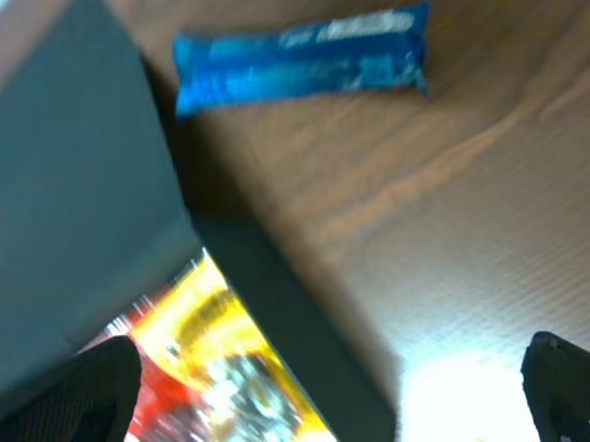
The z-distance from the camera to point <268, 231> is 297 millimetres.
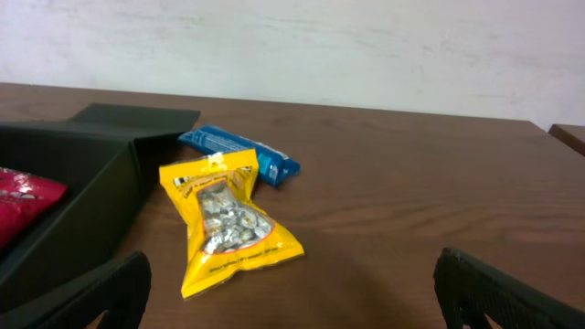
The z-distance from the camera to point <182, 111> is 540 millimetres.
